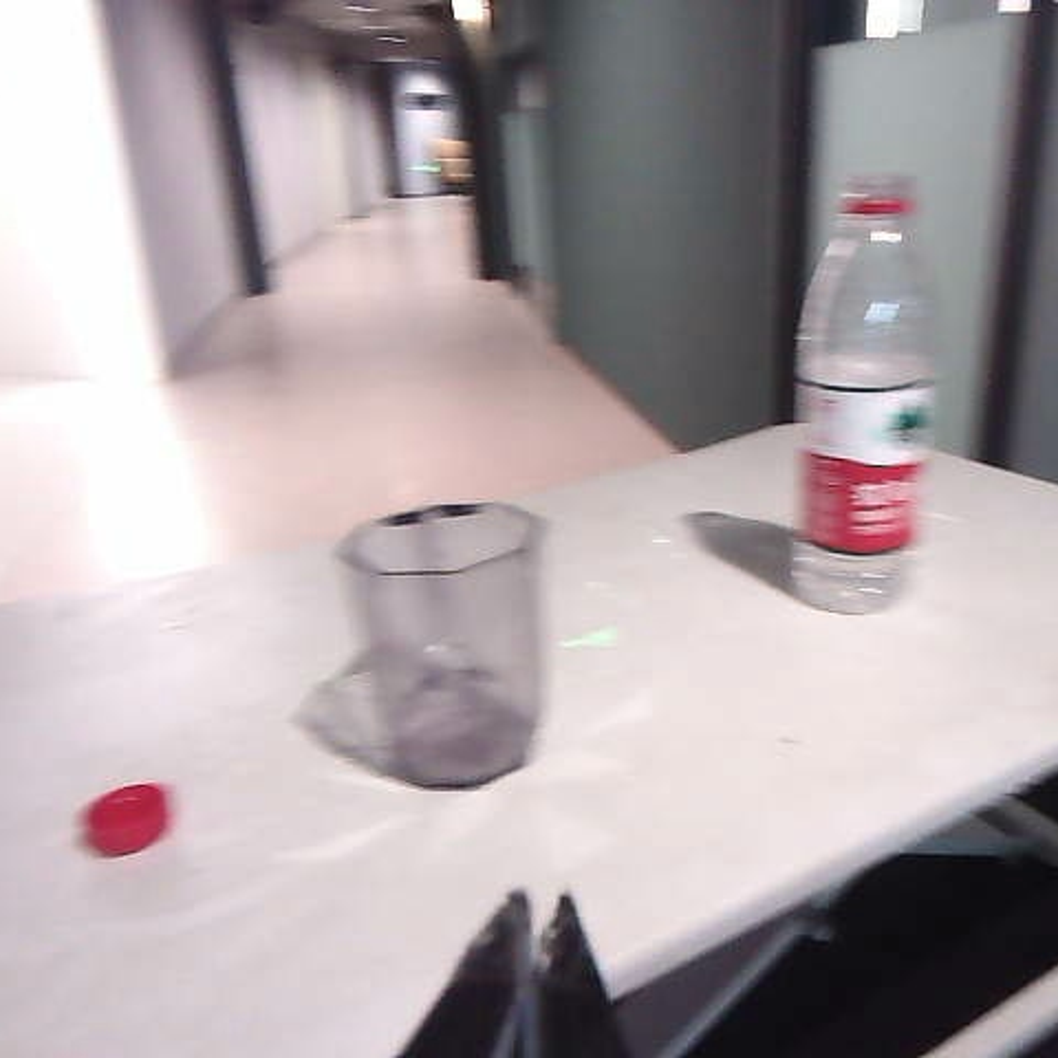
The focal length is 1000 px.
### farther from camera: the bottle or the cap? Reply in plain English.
Of the bottle and the cap, the more distant from the viewpoint is the bottle.

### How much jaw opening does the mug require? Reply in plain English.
The width of the mug is 2.8 inches.

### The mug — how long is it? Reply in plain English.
Along its longest axis, the mug measures 4.8 inches.

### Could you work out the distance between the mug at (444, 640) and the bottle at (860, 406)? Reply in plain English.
In the real scene, the mug and the bottle are separated by 9.8 inches, point to point.

